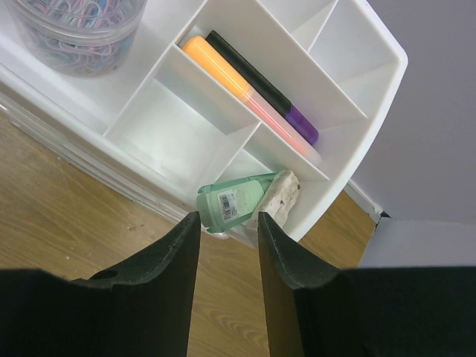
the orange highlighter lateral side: left
